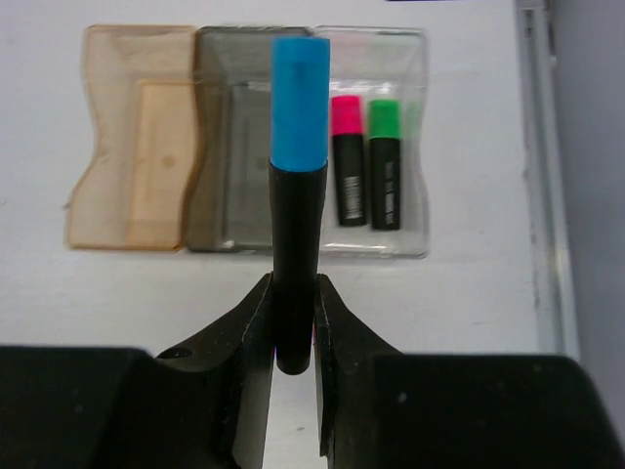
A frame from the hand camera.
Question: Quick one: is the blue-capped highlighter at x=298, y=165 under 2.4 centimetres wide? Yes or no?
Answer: yes

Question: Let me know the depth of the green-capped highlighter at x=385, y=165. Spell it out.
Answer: thirty centimetres

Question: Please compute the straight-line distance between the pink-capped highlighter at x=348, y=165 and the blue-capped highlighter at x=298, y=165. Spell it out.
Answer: twenty-one centimetres

